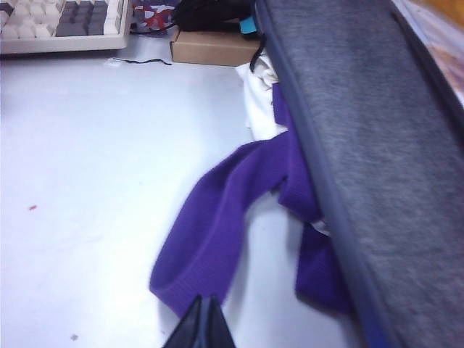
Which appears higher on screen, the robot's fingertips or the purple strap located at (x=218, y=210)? the purple strap located at (x=218, y=210)
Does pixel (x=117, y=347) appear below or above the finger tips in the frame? below
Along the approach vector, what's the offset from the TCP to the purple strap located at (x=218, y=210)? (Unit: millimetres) 113 millimetres
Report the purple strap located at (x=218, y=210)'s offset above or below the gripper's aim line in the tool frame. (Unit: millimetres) down 55 millimetres
